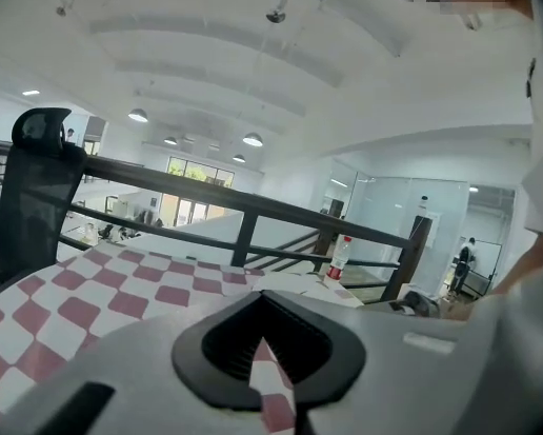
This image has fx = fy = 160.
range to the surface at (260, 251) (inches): 30.2
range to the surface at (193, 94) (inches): 147.6
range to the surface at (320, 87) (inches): 120.5
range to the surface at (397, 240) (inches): 43.4
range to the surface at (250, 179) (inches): 246.0
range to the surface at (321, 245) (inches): 113.1
